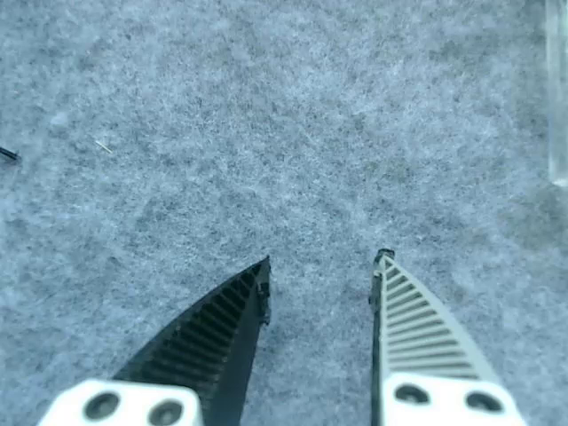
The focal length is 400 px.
Roughly how far is pixel (27, 229) from the bottle at (558, 98) in the actual scene? Reply in plain English.
About 7.1 inches.
What is the depth value of the bottle at (558, 98)? Reply in plain English.
Roughly 5.3 inches.
Please verify whether the lens is less than 8 inches from pixel (27, 229). Answer yes or no.
Yes.
I need to know if pixel (178, 277) is closer than 4 inches to the camera. Answer yes or no.
No.
Depth of pixel (58, 116) from the viewer? Reply in plain English.
Close to 5.3 inches.
Range to pixel (535, 138)? Reply in plain English.
Depth: 5.3 inches.
distance camera pixel (447, 145)
Reply in plain English.
It's 5.2 inches away.
